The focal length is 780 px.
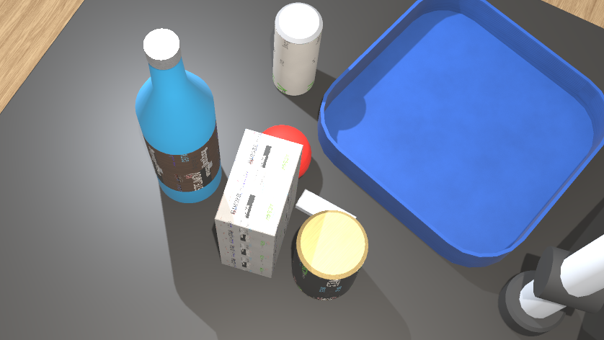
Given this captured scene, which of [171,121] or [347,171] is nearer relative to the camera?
[171,121]

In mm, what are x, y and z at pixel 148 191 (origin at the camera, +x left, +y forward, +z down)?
(180, 919, 26)

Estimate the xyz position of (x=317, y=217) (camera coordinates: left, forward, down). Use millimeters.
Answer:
(-16, 804, 49)

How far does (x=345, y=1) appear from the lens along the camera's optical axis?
1030 mm

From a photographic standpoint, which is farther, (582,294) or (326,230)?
(326,230)

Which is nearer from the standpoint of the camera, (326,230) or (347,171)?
(326,230)

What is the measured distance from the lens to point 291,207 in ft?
2.90

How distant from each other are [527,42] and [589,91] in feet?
0.32

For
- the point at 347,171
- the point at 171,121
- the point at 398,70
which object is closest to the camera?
the point at 171,121

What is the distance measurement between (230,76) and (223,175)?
133 millimetres

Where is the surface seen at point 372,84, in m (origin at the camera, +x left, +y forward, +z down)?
(-0.089, 0.984, -0.108)

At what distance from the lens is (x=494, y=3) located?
1.04m

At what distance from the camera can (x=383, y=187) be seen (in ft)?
2.91

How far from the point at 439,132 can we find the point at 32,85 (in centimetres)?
50.5

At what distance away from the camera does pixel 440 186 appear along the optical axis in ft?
3.08

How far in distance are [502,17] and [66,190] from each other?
0.57m

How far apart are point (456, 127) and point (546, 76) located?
144 millimetres

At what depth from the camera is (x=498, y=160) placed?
956 mm

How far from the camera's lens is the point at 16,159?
36.40 inches

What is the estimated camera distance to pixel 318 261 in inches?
30.98

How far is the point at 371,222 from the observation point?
92.1 cm

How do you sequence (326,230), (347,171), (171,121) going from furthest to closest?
1. (347,171)
2. (326,230)
3. (171,121)

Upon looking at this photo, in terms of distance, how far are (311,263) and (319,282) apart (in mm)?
29
